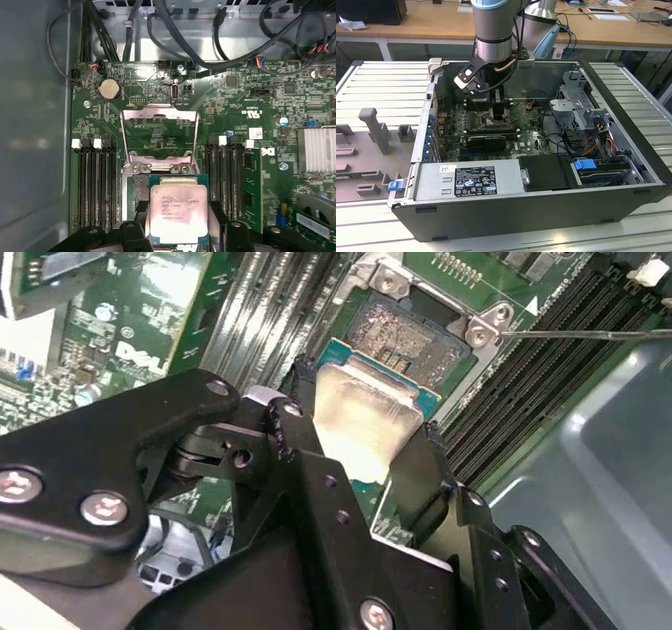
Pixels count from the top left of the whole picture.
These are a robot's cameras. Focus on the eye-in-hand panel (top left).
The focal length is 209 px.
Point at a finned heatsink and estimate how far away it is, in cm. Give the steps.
Pixel: (318, 149)
Edge pixels: (316, 128), (316, 172)
Span in the image = 172 - 128 = 44 px
Actual span: about 4.2 cm
Depth = focal length * actual span / span in the image = 209 * 4.2 / 44 = 20.0 cm
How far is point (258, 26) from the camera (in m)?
0.227
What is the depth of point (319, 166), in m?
0.195
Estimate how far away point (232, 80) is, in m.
0.210
